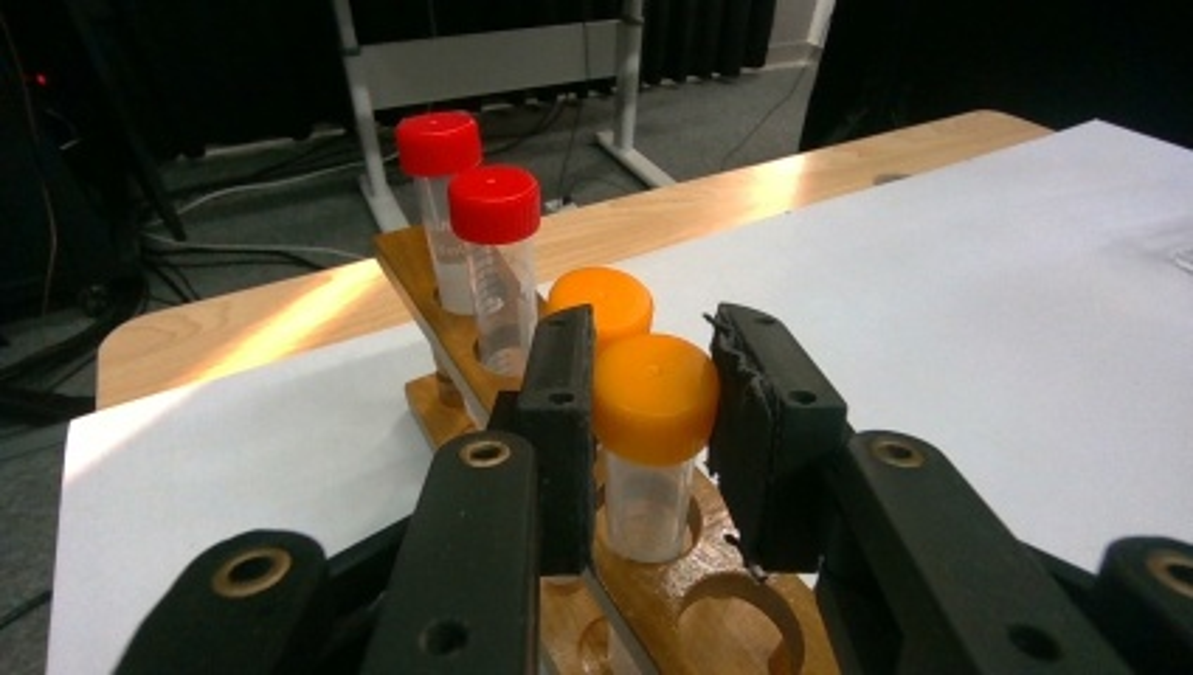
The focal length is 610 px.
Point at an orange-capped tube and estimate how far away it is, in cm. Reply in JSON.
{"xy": [656, 386], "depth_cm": 8.8}
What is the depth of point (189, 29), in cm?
160.7
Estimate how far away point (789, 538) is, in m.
0.08
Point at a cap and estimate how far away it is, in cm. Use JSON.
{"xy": [437, 133], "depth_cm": 15.2}
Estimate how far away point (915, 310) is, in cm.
33.5
